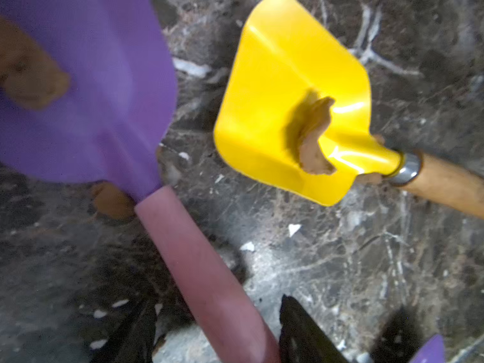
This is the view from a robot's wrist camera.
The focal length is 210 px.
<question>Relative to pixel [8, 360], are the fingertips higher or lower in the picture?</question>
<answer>higher</answer>
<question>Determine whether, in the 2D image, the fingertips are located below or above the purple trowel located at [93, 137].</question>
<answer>below</answer>
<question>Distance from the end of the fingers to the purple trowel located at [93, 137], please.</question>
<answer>8.6 cm</answer>
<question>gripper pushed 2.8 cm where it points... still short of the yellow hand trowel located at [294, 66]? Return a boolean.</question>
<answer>true</answer>
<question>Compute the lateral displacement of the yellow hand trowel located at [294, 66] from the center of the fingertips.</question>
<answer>right by 3.7 cm</answer>
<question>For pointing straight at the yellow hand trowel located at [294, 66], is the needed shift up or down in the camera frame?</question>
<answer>up</answer>
